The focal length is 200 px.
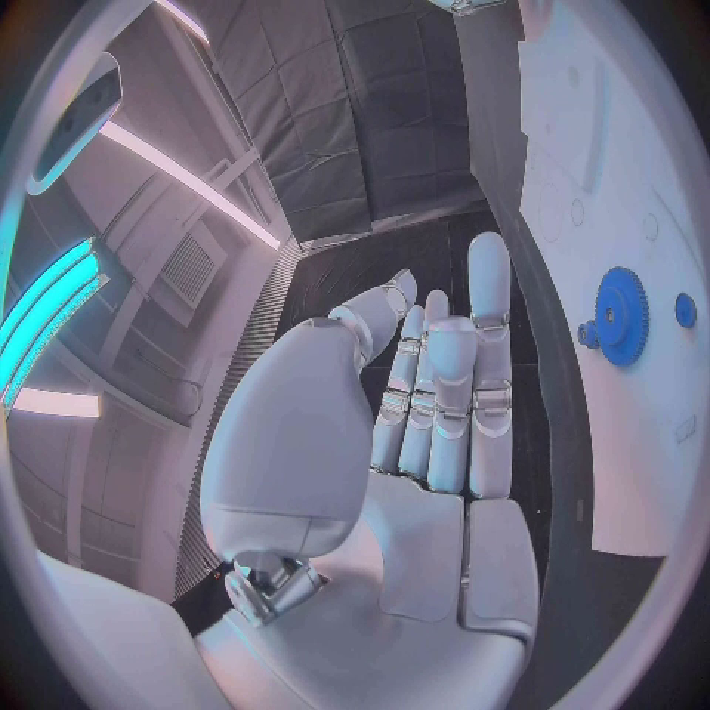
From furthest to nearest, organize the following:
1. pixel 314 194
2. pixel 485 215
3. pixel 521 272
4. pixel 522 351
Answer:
pixel 314 194
pixel 485 215
pixel 522 351
pixel 521 272

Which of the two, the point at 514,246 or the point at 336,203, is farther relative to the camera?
the point at 336,203

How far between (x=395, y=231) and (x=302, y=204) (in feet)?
2.166

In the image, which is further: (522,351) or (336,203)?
(336,203)

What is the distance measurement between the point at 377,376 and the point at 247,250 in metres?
2.235

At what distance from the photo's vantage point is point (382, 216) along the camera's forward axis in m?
1.221

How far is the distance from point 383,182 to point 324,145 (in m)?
0.390

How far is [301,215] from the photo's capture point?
1.283m

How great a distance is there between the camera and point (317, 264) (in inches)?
53.81

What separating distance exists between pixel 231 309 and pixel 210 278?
430 millimetres

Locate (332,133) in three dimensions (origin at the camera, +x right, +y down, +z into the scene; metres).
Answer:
(-0.142, -0.963, 0.822)

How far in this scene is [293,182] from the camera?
1082 mm

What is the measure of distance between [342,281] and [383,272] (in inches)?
10.21

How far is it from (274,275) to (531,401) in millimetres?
1838

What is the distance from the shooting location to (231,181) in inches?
61.91

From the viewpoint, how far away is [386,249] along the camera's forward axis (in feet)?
3.699

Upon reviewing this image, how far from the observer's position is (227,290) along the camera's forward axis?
1.836 metres

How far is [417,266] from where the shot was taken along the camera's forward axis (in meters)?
0.968

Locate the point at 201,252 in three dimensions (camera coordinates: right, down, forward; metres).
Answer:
(-1.595, -0.852, 1.568)

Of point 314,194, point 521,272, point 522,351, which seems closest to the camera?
point 521,272

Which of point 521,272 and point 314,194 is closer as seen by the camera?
point 521,272

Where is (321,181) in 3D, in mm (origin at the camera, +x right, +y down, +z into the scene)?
(-230, -881, 1062)

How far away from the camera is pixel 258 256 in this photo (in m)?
2.029
